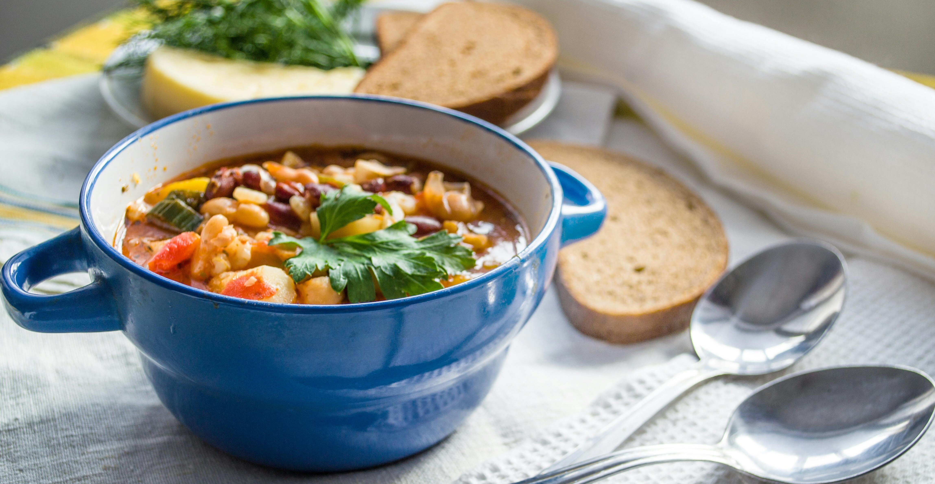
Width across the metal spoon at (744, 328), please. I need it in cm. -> ~3.4cm
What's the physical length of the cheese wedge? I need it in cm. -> ~8.9cm
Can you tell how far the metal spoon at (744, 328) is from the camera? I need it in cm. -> ~33.4cm
